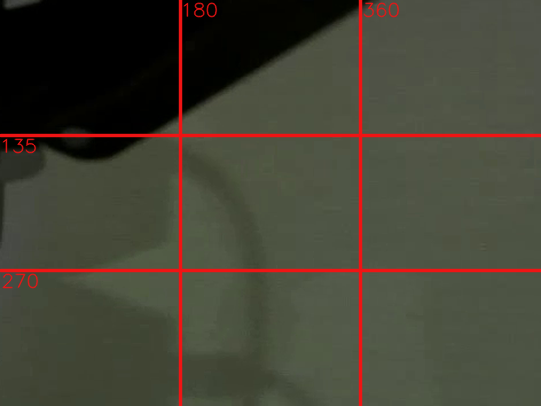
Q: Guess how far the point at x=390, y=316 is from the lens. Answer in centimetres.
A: 33 centimeters.
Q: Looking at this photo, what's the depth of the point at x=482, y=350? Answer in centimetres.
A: 33 centimeters.
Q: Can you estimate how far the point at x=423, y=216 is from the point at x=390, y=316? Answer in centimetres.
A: 4 centimeters.
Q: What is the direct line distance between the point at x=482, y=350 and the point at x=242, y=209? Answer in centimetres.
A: 10 centimeters.
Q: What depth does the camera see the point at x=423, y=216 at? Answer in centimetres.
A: 33 centimeters.
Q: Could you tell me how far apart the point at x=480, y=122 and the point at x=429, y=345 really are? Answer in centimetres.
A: 8 centimeters.
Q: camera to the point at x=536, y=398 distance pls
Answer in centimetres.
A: 34 centimeters.
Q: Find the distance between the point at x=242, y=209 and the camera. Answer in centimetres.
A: 32 centimeters.
